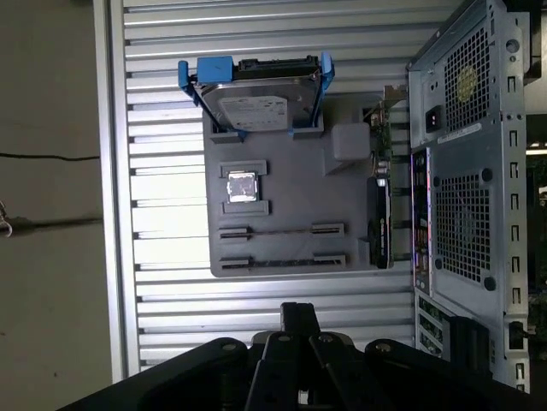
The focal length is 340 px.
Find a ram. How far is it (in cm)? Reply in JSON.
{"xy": [282, 260], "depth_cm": 40.2}
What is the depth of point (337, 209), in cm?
40.0
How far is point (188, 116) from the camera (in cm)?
41.1
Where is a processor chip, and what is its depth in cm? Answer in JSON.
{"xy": [243, 185], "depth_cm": 39.2}
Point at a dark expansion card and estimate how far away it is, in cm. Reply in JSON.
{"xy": [380, 223], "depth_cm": 32.9}
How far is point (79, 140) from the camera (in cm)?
124.8
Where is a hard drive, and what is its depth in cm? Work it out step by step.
Pixel: (257, 106)
Edge pixels: (191, 97), (324, 92)
Size in the image = √((324 - 191)² + (97 - 92)²) = 133 px
Real size ≈ 11.1 cm
Distance = focal length · real size / size in the image = 340 · 11.1 / 133 = 28.4 cm
